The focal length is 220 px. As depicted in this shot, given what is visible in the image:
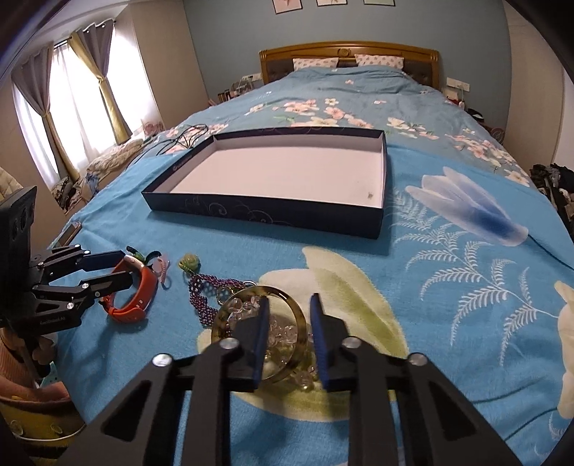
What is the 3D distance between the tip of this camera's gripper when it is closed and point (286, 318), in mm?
13

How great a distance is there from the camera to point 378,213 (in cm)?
15.1

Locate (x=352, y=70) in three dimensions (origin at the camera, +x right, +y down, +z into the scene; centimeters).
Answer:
(53.9, -148.6, 133.7)

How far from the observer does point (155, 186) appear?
26.8cm

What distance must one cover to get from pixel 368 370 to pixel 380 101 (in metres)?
1.176

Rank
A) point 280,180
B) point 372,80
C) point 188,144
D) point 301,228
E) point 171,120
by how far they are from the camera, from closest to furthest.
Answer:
1. point 301,228
2. point 280,180
3. point 188,144
4. point 372,80
5. point 171,120

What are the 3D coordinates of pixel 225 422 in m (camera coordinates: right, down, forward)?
(-0.017, 0.048, 0.045)

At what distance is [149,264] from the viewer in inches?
7.72

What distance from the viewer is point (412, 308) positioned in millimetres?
126

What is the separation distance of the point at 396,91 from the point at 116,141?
2.796 metres

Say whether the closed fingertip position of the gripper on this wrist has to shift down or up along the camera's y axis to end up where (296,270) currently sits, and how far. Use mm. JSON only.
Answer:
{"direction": "up", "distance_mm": 20}

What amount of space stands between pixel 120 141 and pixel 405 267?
2807mm

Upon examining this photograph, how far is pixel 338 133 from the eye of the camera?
11.18 inches

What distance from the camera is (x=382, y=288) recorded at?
0.141 metres

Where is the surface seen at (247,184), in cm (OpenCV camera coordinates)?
(-5.0, -7.9, 26.1)

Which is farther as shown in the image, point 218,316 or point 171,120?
point 171,120

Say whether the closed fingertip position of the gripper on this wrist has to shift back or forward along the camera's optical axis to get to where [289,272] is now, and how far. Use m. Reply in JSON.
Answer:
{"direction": "forward", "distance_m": 0.035}

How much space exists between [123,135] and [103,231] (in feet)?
8.031

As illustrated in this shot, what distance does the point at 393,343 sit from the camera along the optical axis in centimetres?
11.3

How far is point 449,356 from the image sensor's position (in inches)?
3.80

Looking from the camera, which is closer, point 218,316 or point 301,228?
point 218,316

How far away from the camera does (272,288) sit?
13.8 centimetres

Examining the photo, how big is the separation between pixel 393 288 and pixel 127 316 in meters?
0.212

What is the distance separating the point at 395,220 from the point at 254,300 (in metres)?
0.141

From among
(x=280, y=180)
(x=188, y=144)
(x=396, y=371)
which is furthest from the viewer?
(x=188, y=144)

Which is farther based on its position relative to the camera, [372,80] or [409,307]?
[372,80]

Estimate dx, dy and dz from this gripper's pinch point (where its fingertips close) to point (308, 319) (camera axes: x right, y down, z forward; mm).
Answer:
(12, 9, 7)
